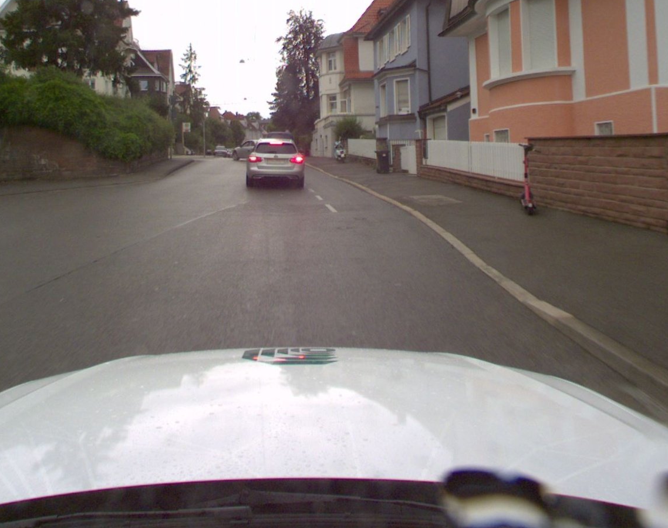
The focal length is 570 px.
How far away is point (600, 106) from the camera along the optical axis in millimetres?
12615

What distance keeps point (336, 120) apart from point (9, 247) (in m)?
33.4

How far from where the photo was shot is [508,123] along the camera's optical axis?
584 inches

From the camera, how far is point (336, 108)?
42.9 meters

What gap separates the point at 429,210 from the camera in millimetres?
11275

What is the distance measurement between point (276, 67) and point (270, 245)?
1920 inches

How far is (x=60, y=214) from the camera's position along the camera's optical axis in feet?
37.3

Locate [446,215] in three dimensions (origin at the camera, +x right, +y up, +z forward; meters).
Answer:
(2.00, 0.89, 10.57)

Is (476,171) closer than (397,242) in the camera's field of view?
No

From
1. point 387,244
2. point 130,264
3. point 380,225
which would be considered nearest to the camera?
point 130,264

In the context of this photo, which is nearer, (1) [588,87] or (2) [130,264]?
(2) [130,264]

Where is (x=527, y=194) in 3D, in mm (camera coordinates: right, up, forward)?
(3645, 1340, 11206)

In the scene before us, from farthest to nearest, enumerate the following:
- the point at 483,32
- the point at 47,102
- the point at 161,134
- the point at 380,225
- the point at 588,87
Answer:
the point at 161,134
the point at 47,102
the point at 483,32
the point at 588,87
the point at 380,225

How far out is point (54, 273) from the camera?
20.7 feet

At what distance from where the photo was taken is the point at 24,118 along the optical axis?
2034cm

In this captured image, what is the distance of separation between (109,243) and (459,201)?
7.41 m

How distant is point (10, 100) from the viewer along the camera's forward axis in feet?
64.5

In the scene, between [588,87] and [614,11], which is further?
[588,87]

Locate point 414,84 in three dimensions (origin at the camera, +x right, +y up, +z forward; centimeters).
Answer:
(372, 814, 2583)

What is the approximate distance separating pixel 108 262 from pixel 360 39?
35932 millimetres

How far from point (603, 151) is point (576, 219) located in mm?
1168

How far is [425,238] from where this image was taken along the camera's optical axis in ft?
27.9

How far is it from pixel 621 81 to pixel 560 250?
21.8 ft
